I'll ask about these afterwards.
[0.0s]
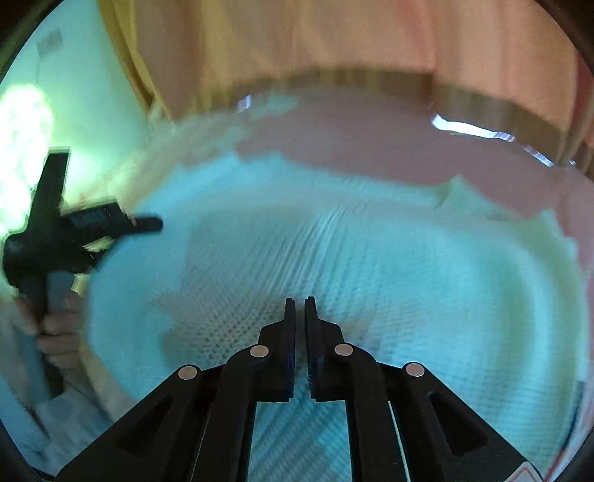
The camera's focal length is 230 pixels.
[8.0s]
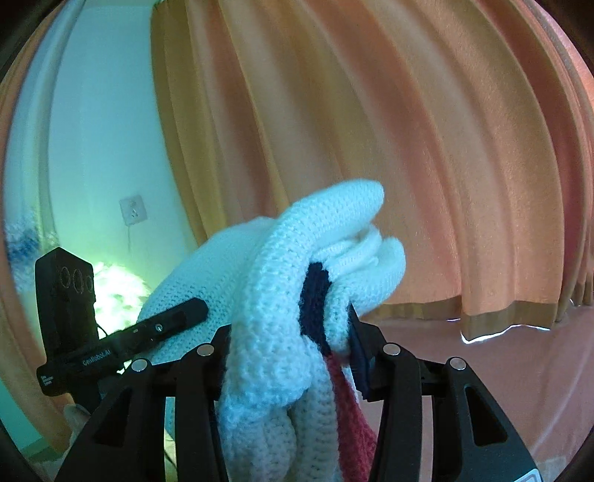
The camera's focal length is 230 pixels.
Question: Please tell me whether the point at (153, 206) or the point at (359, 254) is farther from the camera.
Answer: The point at (153, 206).

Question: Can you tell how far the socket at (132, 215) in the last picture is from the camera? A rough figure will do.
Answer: 0.68 meters.

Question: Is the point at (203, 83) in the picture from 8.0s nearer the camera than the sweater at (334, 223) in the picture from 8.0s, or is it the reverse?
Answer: The sweater at (334, 223) in the picture from 8.0s.

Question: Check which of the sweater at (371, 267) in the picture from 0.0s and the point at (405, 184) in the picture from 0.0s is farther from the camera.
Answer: The point at (405, 184) in the picture from 0.0s.

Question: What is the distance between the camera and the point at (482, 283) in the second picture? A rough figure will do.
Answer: 0.32 meters.

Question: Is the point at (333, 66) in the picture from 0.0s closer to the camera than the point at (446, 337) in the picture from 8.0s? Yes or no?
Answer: Yes.

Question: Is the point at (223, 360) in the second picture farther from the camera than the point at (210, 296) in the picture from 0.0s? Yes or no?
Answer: No.

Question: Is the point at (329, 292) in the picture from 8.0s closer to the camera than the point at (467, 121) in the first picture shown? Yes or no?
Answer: Yes.

